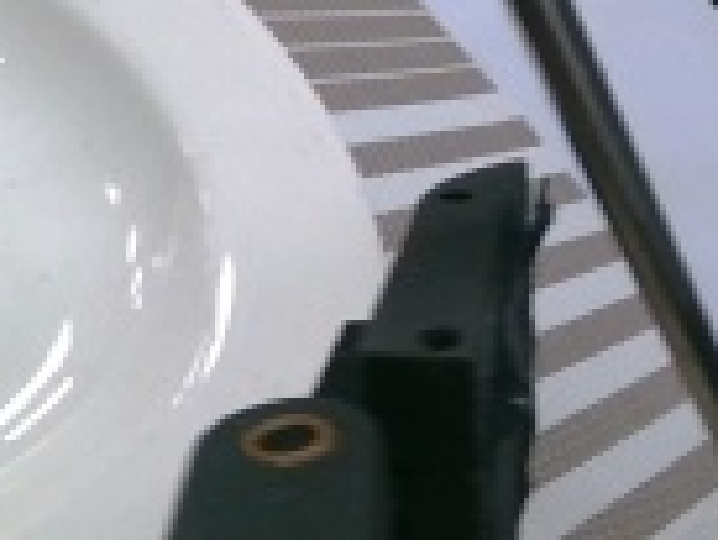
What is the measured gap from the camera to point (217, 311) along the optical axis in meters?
0.206

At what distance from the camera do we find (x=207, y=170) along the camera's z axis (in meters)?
0.228

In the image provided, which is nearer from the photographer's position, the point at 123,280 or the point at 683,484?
the point at 123,280

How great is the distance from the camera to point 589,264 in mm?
314

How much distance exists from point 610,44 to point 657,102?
0.030m

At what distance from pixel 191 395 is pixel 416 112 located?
0.155m

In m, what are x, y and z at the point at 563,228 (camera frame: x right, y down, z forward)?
(0.059, -0.012, 0.321)

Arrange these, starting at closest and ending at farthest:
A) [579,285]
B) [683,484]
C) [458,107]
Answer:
[683,484]
[579,285]
[458,107]

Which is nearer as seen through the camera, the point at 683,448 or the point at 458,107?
the point at 683,448

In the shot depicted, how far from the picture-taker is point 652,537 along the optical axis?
0.832 ft

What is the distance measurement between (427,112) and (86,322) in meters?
0.144

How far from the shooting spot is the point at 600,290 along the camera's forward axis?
0.309 meters

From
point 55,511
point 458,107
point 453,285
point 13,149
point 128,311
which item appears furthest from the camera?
point 458,107

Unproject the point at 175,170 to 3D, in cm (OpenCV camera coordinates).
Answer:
(-3.4, -1.9, 22.9)

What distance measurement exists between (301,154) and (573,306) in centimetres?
10.0

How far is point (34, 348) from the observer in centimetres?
20.8

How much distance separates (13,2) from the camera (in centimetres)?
24.4

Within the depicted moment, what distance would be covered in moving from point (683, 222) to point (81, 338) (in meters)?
0.211

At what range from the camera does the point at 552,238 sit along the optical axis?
1.035 feet

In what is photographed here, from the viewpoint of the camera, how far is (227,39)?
24.9 centimetres

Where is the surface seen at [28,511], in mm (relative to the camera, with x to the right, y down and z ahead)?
(-45, 34, 173)

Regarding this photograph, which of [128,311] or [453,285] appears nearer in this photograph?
[453,285]
